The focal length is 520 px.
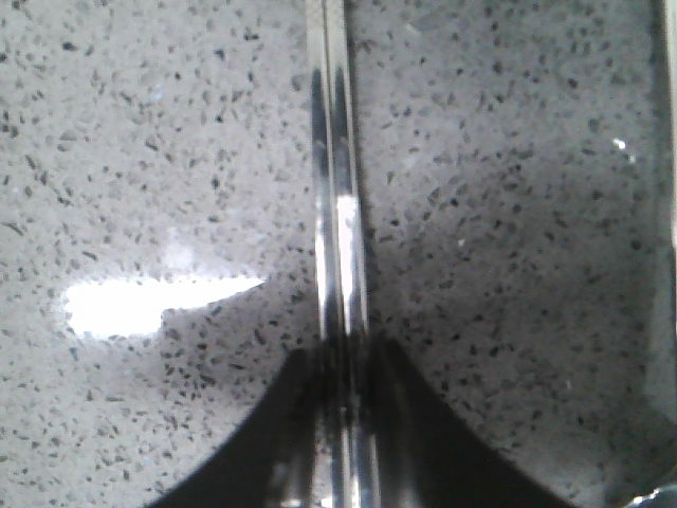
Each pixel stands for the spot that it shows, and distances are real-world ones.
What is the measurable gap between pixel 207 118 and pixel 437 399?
77 mm

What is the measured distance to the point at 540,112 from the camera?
0.11m

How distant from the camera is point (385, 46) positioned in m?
0.11

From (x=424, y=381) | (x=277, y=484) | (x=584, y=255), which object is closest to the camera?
(x=277, y=484)

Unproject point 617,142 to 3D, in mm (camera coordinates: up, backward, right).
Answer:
(22, -114, 61)

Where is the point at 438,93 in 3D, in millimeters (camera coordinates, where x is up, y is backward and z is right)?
(32, -114, 23)

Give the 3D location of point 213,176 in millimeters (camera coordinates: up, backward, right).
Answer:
(15, -119, -28)

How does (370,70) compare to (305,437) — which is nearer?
(305,437)

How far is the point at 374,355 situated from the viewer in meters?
0.11

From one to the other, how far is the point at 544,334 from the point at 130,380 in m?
0.10

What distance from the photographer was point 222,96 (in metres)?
0.12

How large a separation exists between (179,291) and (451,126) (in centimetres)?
7.3

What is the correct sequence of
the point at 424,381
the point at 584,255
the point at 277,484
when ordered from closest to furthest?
the point at 277,484
the point at 424,381
the point at 584,255

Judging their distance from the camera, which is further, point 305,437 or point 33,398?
point 33,398

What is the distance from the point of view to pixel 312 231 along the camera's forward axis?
0.12 meters

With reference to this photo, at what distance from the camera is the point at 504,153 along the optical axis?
0.379ft

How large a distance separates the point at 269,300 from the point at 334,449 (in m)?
0.04

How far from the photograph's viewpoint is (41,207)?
0.12m

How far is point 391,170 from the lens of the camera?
11.7 centimetres

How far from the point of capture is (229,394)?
0.13 metres

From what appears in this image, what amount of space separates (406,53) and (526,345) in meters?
0.07

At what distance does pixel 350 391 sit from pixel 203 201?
0.06m

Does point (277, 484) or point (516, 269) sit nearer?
point (277, 484)
